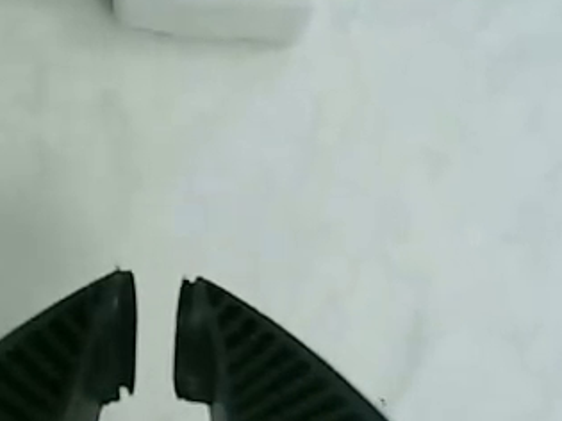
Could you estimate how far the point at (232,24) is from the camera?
Approximately 19.0 centimetres.
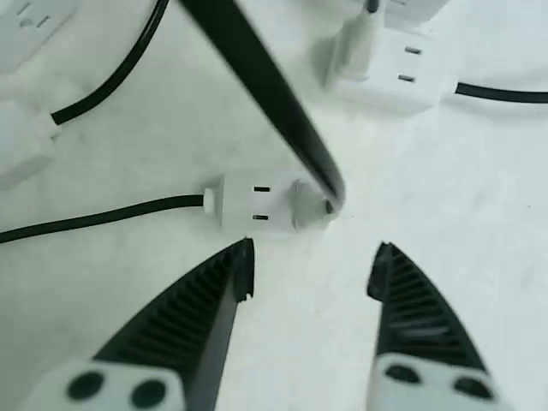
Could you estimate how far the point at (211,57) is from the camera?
Approximately 18.0 centimetres.
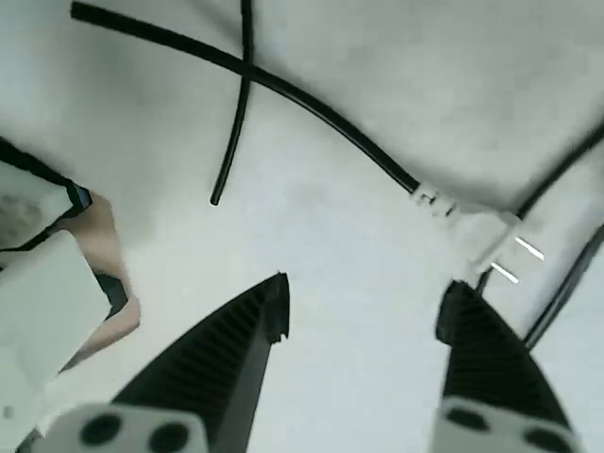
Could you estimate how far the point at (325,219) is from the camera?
Approximately 17.9 centimetres.
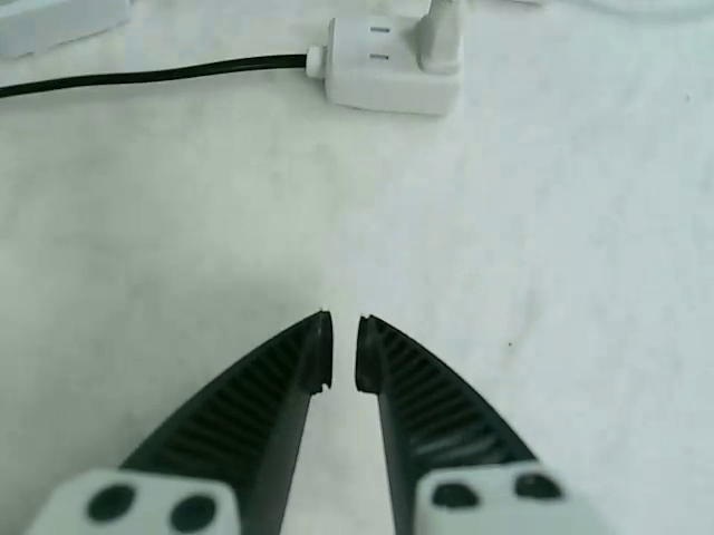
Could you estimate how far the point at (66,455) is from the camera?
Approximately 13.9 centimetres.
